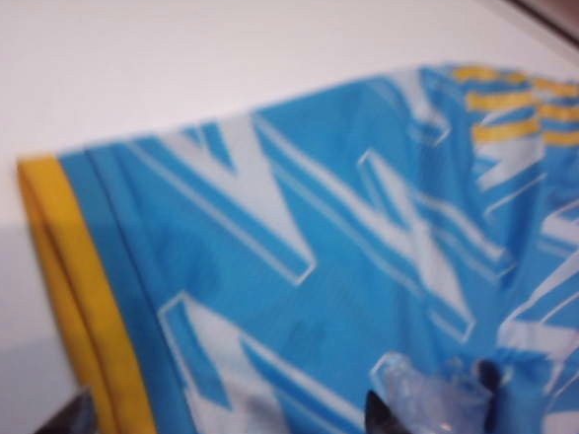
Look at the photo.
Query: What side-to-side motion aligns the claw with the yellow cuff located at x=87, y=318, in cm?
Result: Roughly 4.8cm to the left.
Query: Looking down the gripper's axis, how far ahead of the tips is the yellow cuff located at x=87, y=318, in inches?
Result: About 1.7in along the axis.
